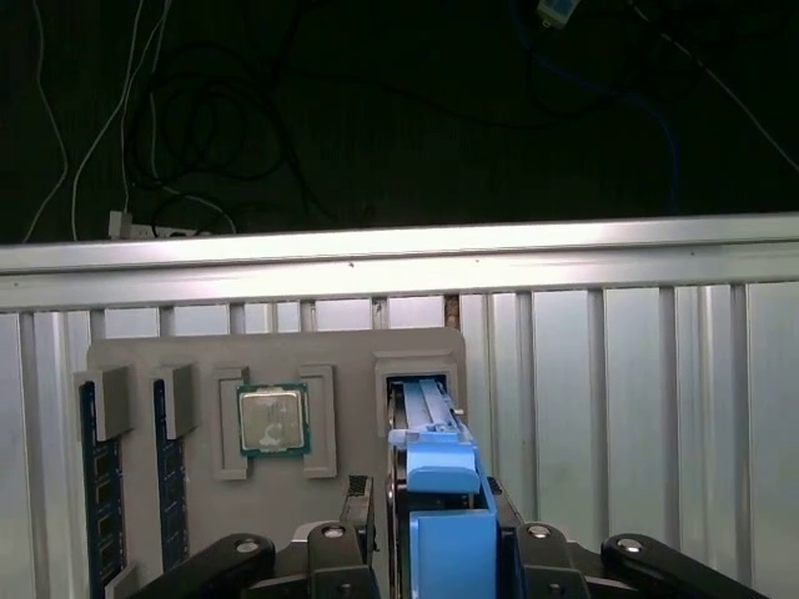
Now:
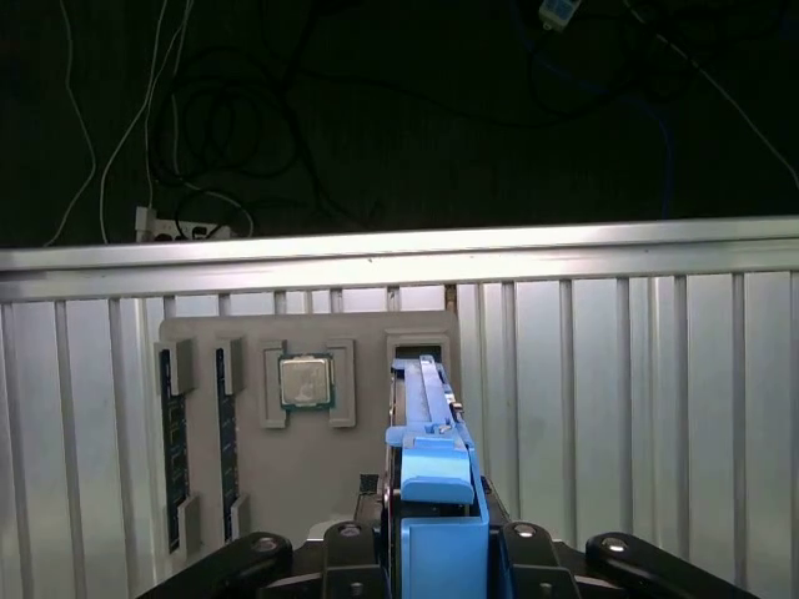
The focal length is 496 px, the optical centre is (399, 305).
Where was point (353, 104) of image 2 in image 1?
[342, 103]
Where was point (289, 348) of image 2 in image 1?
[251, 378]
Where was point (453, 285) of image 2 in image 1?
[455, 295]
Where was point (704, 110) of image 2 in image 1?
[710, 110]
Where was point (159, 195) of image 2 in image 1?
[135, 199]
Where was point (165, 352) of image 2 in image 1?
[88, 385]
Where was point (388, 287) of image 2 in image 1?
[374, 298]
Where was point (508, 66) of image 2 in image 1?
[505, 64]
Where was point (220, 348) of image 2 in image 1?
[160, 380]
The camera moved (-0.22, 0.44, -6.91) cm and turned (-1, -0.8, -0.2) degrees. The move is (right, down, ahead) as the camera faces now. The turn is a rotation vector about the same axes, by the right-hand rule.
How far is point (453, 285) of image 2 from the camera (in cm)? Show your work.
Match in image 1: (455, 295)
Lens distortion: small
With the camera's turn undone = (455, 295) rotated by (1, 0.8, 0.2) degrees = (462, 287)
Disparity in x = 462 - 453 = 9 px, too small to triangulate
Depth ≈ 34.7 cm
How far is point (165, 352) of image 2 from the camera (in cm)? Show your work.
Match in image 1: (88, 385)
Lens distortion: small
With the camera's turn undone = (88, 385) rotated by (1, 0.8, 0.2) degrees = (98, 374)
Disparity in x = 98 - 165 = -67 px
Pixels from centre = 98 - 399 = -301 px
Depth = (focal length · move right - pixels from centre · move ahead) / disparity = (496 · (-0.22) - (-301) · (-6.91)) / (-67) = (-109.12 - 2079.91) / (-67) = -2189.03 / (-67) = 32.7 cm
